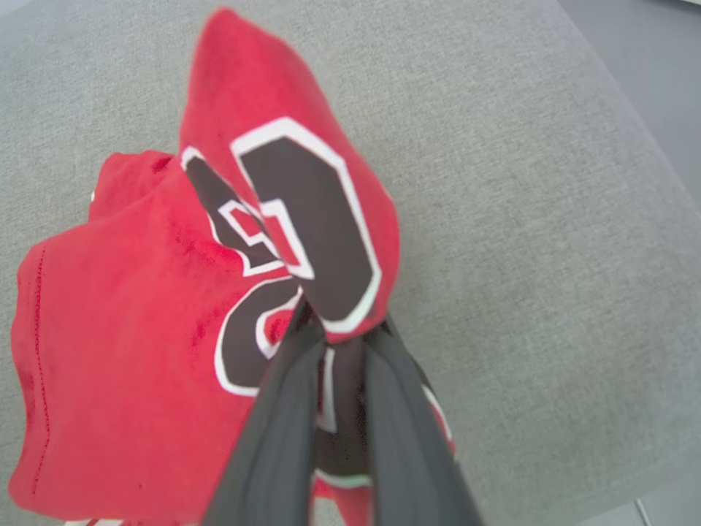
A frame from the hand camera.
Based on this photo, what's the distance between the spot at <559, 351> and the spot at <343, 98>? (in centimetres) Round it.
It's about 18 centimetres.
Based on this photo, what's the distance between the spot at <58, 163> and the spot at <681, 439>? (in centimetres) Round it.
It's about 38 centimetres.
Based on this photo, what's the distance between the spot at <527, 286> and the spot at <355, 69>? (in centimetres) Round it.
It's about 16 centimetres.
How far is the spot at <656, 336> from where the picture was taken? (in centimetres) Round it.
Its depth is about 17 centimetres.
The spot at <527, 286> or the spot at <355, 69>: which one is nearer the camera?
The nearer one is the spot at <527, 286>.
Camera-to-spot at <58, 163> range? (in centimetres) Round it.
Estimated at 22 centimetres.
